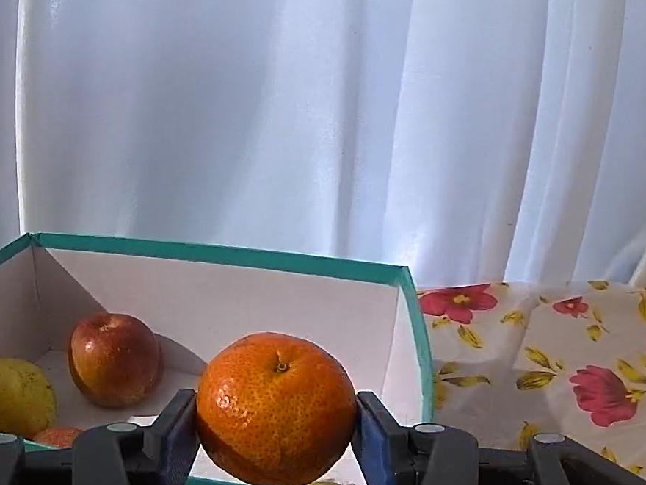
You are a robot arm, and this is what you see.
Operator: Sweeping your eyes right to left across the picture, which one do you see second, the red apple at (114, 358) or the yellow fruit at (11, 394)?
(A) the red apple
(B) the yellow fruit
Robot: (B)
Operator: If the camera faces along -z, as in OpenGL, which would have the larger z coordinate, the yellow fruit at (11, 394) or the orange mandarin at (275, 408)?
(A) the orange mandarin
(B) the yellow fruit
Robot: (A)
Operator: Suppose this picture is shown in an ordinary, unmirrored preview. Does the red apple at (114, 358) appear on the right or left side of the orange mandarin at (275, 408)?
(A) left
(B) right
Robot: (A)
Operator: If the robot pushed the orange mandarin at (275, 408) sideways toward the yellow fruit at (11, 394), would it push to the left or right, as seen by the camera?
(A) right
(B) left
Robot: (B)
